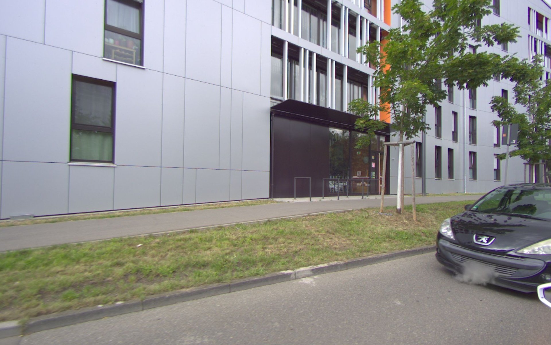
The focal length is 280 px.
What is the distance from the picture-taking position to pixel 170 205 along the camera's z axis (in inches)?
342

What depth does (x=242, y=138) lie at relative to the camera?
10.4 metres

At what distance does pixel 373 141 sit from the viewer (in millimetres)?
17328

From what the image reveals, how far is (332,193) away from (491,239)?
952 centimetres

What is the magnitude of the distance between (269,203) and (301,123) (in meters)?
4.61

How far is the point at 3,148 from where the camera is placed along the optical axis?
6.51 m

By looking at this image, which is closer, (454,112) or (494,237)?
(494,237)

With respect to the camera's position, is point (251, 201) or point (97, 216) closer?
point (97, 216)

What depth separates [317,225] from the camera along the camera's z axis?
6370mm

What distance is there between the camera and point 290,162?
11962 millimetres

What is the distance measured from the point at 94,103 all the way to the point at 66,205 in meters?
2.75

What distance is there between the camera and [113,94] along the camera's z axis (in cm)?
791

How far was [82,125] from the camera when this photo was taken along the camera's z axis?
7.64 meters

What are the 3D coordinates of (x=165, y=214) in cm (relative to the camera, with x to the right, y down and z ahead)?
(-289, 97, 727)

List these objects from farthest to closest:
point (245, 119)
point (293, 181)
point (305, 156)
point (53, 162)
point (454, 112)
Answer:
point (454, 112) → point (305, 156) → point (293, 181) → point (245, 119) → point (53, 162)

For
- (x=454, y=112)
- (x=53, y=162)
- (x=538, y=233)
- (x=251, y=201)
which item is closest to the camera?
(x=538, y=233)

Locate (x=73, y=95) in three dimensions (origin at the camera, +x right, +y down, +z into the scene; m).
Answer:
(-5.47, -2.03, 7.55)

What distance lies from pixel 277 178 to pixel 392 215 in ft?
16.8

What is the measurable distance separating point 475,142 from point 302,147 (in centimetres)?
1891

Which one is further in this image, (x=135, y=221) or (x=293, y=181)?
(x=293, y=181)

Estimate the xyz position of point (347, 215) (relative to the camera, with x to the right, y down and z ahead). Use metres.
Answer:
(1.85, 1.02, 7.41)

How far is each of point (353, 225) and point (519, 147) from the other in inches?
481

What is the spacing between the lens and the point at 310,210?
757 cm
